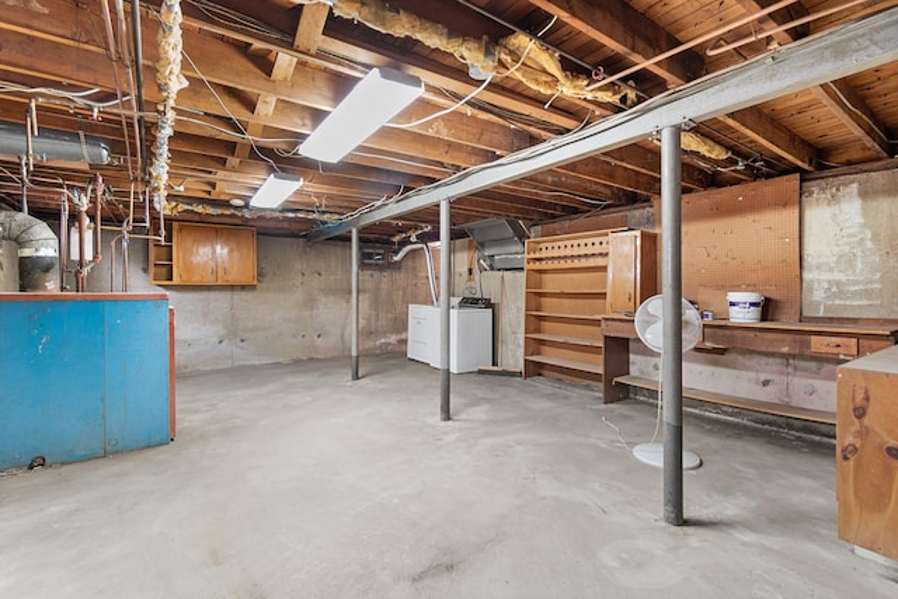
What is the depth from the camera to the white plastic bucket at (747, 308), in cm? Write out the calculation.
Opposite edges: (727, 302), (764, 302)
Real size across the line of sight: about 30.9 cm
Size in the image = 764 - 727 = 37 px
Focal length: about 420 px
Depth = focal length * real size / size in the image = 420 * 30.9 / 37 = 350.8 cm
